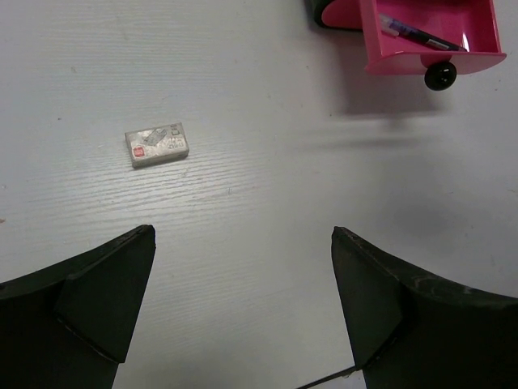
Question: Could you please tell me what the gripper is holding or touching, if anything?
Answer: Nothing that can be seen

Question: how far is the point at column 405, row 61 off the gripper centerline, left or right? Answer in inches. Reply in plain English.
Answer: Lining my fingers up with the point at column 405, row 61 takes a sideways move of 6.2 in right.

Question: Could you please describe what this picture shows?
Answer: Two dark gripper fingers reach over a pale surface with a small whitish block on it and a pink container holding a pen at the upper right.

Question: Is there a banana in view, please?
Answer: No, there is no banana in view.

